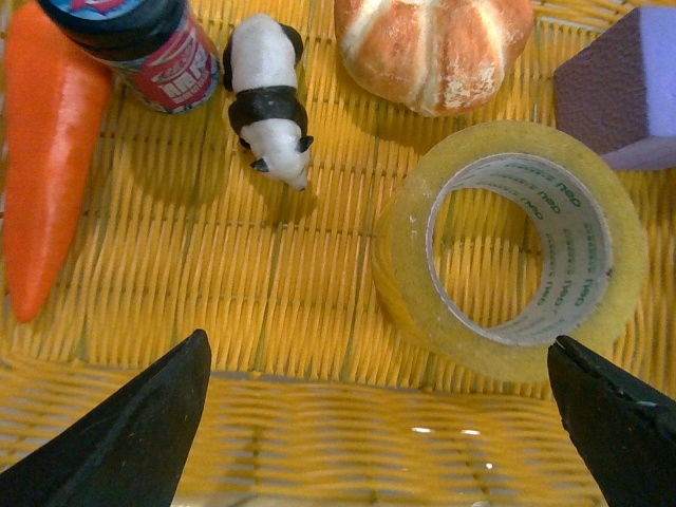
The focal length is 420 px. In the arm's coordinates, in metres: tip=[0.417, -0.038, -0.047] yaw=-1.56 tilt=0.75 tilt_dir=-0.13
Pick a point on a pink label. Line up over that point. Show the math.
Pink label: pixel (182, 74)
Where the gripper would land: (321, 350)
Offset right in the picture ≈ -0.070 m
Offset up in the picture ≈ 0.115 m
Picture right, in the arm's axes = (cos(yaw), sin(yaw)) = (cos(-1.56), sin(-1.56)) = (0.011, -1.000)
Picture up, in the arm's axes = (-sin(yaw), cos(yaw)) = (1.000, 0.011)
Move = offset right × picture right + offset up × picture up = -0.070 × (0.011, -1.000) + 0.115 × (1.000, 0.011) = (0.114, 0.071) m
New position = tip + move = (0.417, -0.038) + (0.114, 0.071) = (0.531, 0.033) m
Length of the move = √(0.114² + 0.071²) = 0.134 m
Lined up to begin with (within 0.02 m)? 0.134 ≥ 0.02, so no
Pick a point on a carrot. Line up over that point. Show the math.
Carrot: pixel (48, 160)
Where the gripper would land: (321, 350)
Offset right in the picture ≈ -0.125 m
Offset up in the picture ≈ 0.077 m
Picture right, in the arm's axes = (cos(yaw), sin(yaw)) = (cos(-1.56), sin(-1.56)) = (0.011, -1.000)
Picture up, in the arm's axes = (-sin(yaw), cos(yaw)) = (1.000, 0.011)
Move = offset right × picture right + offset up × picture up = -0.125 × (0.011, -1.000) + 0.077 × (1.000, 0.011) = (0.076, 0.126) m
New position = tip + move = (0.417, -0.038) + (0.076, 0.126) = (0.493, 0.088) m
Length of the move = √(0.076² + 0.126²) = 0.147 m
Lined up to begin with (within 0.02 m)? 0.147 ≥ 0.02, so no
